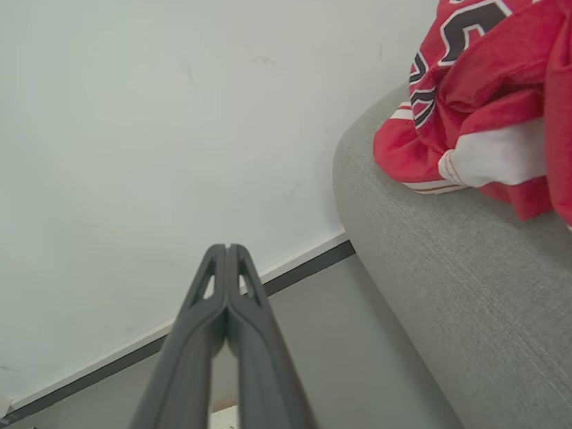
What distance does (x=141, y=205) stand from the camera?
0.595 meters

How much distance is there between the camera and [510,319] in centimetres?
21.3

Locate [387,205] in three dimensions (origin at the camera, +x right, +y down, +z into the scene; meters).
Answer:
(0.093, -0.008, 0.340)

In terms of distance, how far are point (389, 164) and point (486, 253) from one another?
109 mm

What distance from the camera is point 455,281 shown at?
0.253m

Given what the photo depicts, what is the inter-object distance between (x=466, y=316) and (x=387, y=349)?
368 mm

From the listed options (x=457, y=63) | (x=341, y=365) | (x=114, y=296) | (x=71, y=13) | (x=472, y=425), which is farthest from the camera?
(x=114, y=296)

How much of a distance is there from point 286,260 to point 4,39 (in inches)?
24.02

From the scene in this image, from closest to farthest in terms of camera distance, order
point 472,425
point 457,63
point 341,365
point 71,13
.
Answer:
point 457,63, point 472,425, point 71,13, point 341,365

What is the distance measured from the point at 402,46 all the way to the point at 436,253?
1.364 ft

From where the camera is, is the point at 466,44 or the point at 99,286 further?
the point at 99,286

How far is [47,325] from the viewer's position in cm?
68.4

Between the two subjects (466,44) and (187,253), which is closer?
(466,44)

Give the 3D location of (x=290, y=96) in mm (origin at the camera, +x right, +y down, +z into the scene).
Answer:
(3, -191, 563)

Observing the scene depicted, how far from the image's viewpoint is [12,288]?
24.41 inches

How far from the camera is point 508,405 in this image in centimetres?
20.7

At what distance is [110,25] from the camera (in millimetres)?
453

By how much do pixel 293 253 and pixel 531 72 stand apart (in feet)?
1.861

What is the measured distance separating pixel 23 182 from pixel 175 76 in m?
0.328

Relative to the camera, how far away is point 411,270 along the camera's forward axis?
0.983 ft

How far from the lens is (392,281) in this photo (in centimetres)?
34.0

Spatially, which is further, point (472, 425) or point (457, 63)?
point (472, 425)

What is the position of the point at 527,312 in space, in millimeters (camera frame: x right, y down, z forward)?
(134, 55, 206)
